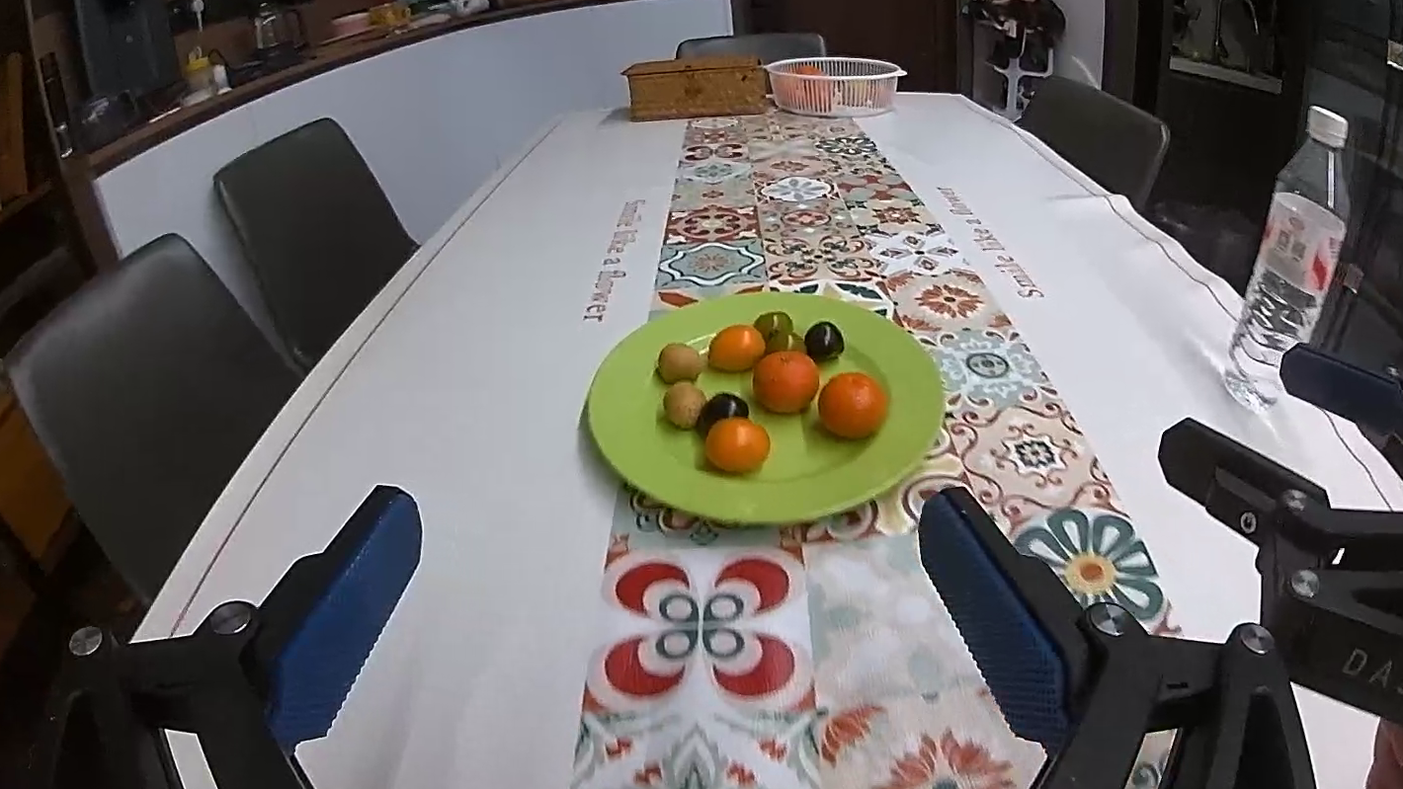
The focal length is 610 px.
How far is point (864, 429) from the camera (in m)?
0.323
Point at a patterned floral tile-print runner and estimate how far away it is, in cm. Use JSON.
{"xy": [800, 750], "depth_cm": 19.3}
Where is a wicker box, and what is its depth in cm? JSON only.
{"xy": [706, 86], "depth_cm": 104.9}
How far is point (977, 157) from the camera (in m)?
0.778
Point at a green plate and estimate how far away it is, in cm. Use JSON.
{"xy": [811, 474], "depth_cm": 31.7}
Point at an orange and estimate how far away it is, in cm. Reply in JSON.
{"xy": [850, 403], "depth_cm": 32.4}
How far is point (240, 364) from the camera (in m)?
0.688
